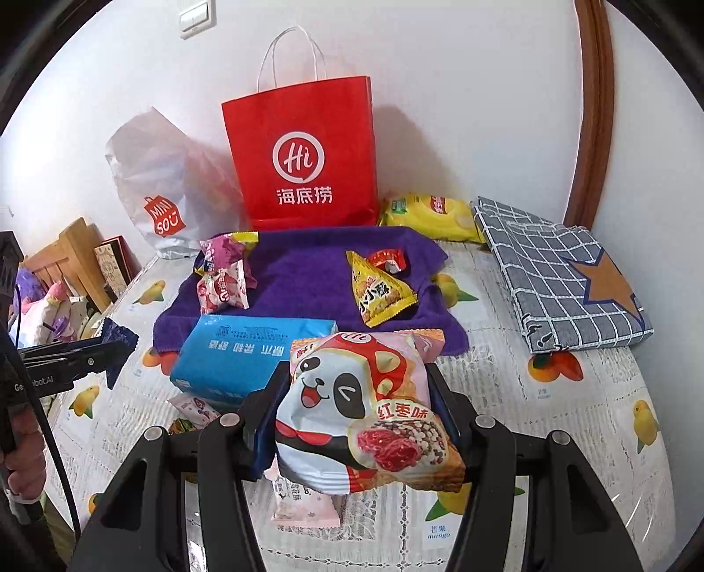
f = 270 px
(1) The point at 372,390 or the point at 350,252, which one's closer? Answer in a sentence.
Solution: Between the point at 350,252 and the point at 372,390, the one closer to the camera is the point at 372,390.
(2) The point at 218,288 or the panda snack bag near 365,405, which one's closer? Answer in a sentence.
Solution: Between the panda snack bag near 365,405 and the point at 218,288, the one closer to the camera is the panda snack bag near 365,405.
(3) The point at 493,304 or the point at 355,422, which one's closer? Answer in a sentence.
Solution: Between the point at 355,422 and the point at 493,304, the one closer to the camera is the point at 355,422.
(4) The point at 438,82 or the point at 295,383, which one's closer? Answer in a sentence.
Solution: Between the point at 295,383 and the point at 438,82, the one closer to the camera is the point at 295,383.
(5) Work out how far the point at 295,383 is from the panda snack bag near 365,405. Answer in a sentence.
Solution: Going straight from the point at 295,383 to the panda snack bag near 365,405 covers 2.4 cm.
